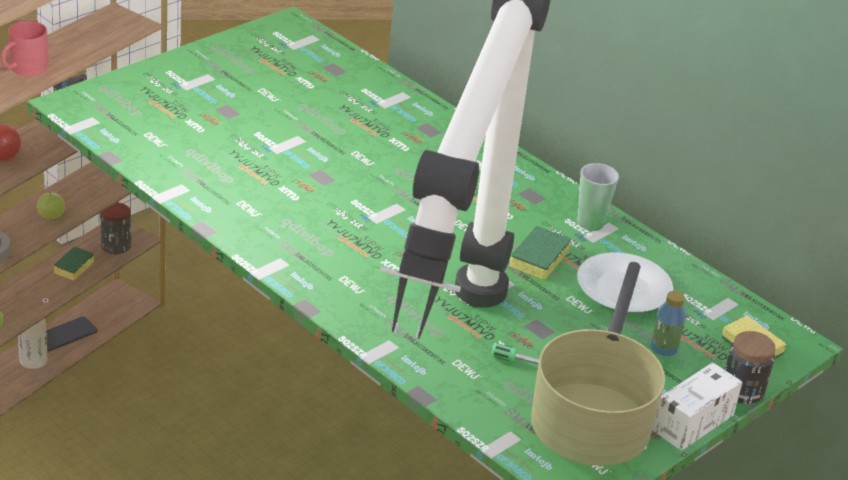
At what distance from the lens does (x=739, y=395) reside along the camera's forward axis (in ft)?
9.285

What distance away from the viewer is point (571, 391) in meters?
2.822

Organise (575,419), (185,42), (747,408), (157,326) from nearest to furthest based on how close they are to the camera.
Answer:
(575,419) < (747,408) < (157,326) < (185,42)

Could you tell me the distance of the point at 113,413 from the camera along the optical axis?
13.265ft

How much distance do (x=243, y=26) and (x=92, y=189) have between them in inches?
25.06

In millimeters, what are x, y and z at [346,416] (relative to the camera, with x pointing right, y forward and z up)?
(-186, 4113, -424)

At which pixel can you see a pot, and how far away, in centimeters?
(598, 385), 284.1 centimeters

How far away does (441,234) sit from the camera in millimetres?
2403

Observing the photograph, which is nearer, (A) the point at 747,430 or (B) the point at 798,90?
(B) the point at 798,90

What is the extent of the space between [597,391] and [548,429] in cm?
16.8

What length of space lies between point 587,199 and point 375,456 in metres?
1.111

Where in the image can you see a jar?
(751, 364)

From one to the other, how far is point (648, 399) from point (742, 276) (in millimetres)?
852

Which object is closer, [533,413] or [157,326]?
[533,413]

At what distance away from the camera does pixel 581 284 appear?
3.035 metres

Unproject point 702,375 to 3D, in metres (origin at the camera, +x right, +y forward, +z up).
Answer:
(0.451, 2.778, -0.220)

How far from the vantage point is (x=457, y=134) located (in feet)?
8.033

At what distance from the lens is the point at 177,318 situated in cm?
434.8

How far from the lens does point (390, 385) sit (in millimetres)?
2813
